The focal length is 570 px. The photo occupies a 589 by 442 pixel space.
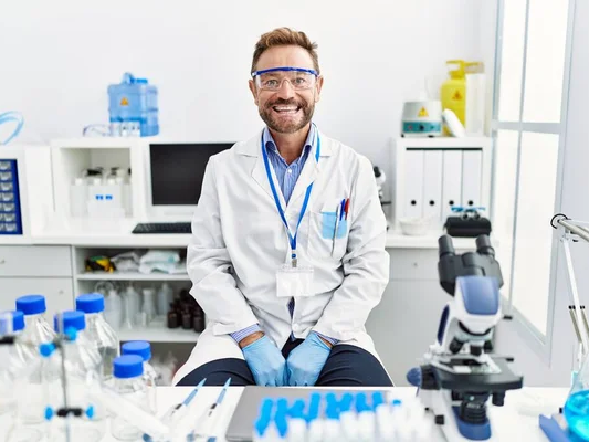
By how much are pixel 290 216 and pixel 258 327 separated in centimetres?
36

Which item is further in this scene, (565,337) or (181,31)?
(181,31)

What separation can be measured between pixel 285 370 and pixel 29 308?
82cm

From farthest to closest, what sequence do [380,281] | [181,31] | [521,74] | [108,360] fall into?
[181,31]
[521,74]
[380,281]
[108,360]

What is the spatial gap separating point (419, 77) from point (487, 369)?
2240 mm

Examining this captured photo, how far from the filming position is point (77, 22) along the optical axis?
117 inches

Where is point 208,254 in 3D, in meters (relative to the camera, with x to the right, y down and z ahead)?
(-0.27, 0.11, 1.82)

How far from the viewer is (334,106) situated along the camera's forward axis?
2982 millimetres

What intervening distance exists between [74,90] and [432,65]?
1.87 m

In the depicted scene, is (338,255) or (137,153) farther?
(137,153)

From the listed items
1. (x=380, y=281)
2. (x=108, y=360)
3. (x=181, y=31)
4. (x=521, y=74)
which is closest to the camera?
(x=108, y=360)

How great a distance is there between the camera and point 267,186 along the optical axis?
1811mm

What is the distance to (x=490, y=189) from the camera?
278 centimetres

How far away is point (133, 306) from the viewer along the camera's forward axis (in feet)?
9.25

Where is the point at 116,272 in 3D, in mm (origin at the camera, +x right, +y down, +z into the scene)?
(-824, 238, 2657)

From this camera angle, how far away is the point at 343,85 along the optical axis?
2.96 m

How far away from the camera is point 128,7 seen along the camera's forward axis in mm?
2947

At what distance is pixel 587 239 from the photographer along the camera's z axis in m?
1.05

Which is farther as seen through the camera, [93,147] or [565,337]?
[93,147]

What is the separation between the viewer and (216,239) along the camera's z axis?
1857 millimetres

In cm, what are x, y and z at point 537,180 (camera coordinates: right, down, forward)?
(98, -16, 229)

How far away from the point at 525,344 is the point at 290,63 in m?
1.49

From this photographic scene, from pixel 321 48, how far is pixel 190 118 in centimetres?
77
